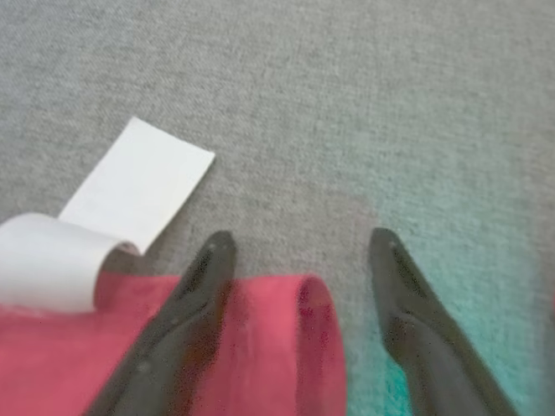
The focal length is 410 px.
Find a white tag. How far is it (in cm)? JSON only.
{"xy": [38, 257], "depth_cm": 8.1}
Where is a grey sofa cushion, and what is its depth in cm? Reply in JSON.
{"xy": [422, 80], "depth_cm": 12.9}
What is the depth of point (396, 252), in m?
0.095
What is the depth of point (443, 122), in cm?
12.2
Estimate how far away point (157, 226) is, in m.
0.099
